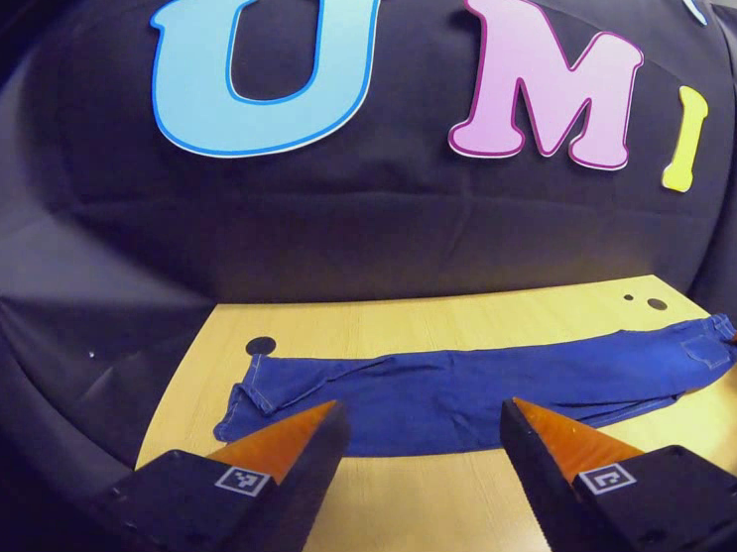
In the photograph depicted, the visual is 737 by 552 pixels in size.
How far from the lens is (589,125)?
13.00 inches

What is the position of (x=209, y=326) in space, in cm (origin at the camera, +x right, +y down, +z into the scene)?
(-30.0, 10.8, 53.7)

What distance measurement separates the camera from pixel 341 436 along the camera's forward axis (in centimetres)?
14.3

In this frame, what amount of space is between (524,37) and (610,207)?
374 millimetres

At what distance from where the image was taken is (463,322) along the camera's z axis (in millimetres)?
520

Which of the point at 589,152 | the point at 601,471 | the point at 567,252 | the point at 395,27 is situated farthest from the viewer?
the point at 567,252

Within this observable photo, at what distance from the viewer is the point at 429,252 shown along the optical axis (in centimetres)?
49.1

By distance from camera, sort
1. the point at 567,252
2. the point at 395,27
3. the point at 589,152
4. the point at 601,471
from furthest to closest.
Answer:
the point at 567,252, the point at 589,152, the point at 395,27, the point at 601,471

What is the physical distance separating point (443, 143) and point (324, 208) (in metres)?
0.189

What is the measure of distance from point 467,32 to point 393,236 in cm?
34.6

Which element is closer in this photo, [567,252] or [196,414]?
[196,414]

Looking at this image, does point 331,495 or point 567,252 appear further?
point 567,252

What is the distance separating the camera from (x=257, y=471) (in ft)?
0.280

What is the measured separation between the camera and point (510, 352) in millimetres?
443

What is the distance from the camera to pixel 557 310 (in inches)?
20.66

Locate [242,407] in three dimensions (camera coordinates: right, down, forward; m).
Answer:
(-0.181, 0.204, 0.381)

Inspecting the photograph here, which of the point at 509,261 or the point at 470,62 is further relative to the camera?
the point at 509,261

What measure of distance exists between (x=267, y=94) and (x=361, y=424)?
46.5 cm

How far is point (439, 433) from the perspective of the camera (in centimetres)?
33.3

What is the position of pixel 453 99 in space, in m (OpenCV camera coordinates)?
(0.097, -0.249, 0.326)

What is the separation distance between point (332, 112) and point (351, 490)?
1.599 ft

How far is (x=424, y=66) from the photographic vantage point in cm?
29.8

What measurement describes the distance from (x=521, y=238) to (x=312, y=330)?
15.35 inches
